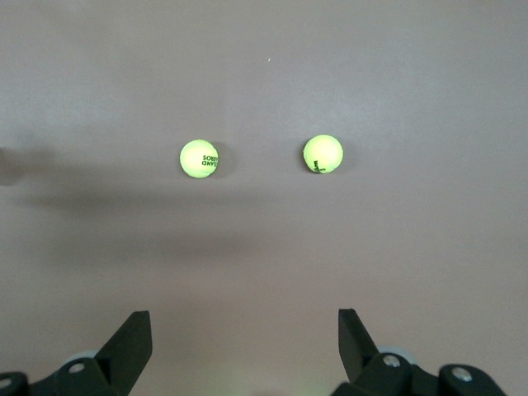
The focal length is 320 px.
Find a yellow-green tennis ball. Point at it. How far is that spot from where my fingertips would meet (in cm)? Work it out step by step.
Where the fingertips would meet: pixel (244, 315), depth ≈ 16.4 cm
Yellow-green tennis ball: pixel (199, 157), depth ≈ 54.2 cm
Forward = object depth − fingertip depth = 54.2 − 16.4 = 37.8 cm
Right of the fingertips ≈ -10.2 cm
Down from the fingertips ≈ -13.1 cm
Straight-line distance = √(forward² + right² + down²) = √(37.8² + (-10.2)² + (-13.1)²) = 41.3 cm
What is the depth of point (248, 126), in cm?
59.6
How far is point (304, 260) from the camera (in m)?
0.632
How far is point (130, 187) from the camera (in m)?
0.621
